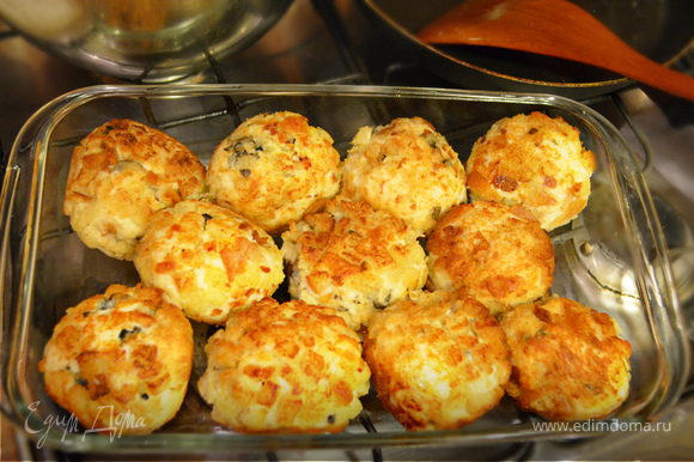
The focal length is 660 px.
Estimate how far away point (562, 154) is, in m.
0.336
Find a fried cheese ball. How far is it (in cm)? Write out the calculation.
Pixel: (285, 370)
Opposite edges: (202, 375), (369, 370)
Size in pixels = √((369 − 202)² + (375 − 370)²) = 167 px
Physical size ≈ 6.8 cm
Depth = focal length × physical size / size in pixels = 660 × 6.8 / 167 = 26.9 cm
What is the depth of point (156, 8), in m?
0.363
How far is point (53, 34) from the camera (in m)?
0.358
